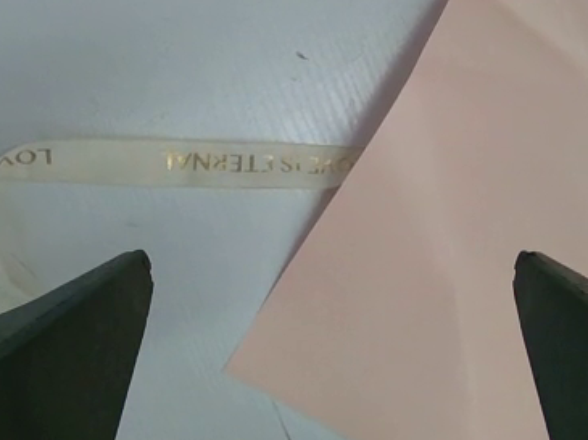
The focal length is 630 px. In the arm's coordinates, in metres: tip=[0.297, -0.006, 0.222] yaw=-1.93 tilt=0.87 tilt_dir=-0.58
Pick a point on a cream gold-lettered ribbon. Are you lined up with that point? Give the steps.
Cream gold-lettered ribbon: pixel (73, 160)
Going straight down, the gripper lands at: (240, 211)
Offset right in the picture ≈ -0.085 m
Offset up in the picture ≈ 0.027 m
Picture right, in the arm's axes = (cos(yaw), sin(yaw)) = (cos(-1.93), sin(-1.93)) = (-0.352, -0.936)
Picture up, in the arm's axes = (-sin(yaw), cos(yaw)) = (0.936, -0.352)
Move = offset right · picture right + offset up · picture up = -0.085 · (-0.352, -0.936) + 0.027 · (0.936, -0.352) = (0.055, 0.070) m
Target = tip + move = (0.297, -0.006) + (0.055, 0.070) = (0.352, 0.064) m
Length of the move = √(0.055² + 0.070²) = 0.089 m
Lined up (within 0.02 m)? 0.089 ≥ 0.02, so no
